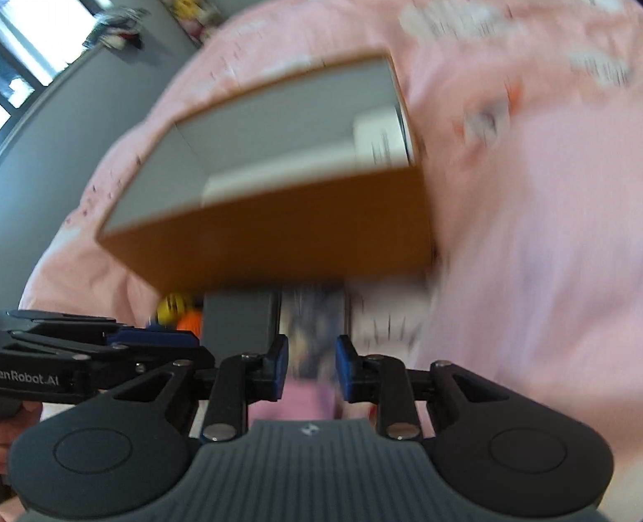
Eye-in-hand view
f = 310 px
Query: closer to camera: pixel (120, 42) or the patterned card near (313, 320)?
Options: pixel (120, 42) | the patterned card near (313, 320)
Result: the patterned card near (313, 320)
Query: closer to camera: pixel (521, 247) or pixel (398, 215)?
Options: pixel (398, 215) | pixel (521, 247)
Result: pixel (521, 247)
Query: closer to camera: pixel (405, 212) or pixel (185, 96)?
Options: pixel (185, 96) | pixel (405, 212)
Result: pixel (405, 212)
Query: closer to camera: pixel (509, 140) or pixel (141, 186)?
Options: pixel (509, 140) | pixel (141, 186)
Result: pixel (509, 140)
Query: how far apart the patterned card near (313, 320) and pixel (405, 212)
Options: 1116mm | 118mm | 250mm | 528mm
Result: 118mm
